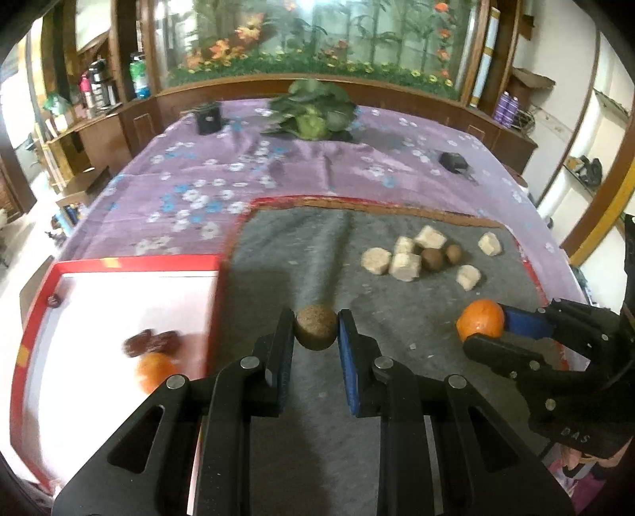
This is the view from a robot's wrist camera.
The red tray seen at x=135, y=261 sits 19.1 cm from the camera.
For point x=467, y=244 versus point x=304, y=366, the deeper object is point x=467, y=244.
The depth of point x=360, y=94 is 104.0 cm.
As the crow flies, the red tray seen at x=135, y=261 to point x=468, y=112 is 160.4 cm.
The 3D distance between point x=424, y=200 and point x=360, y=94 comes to 106.9 cm.
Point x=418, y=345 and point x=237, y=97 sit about 132.0 cm from each other.
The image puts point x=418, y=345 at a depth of 18.3 cm.
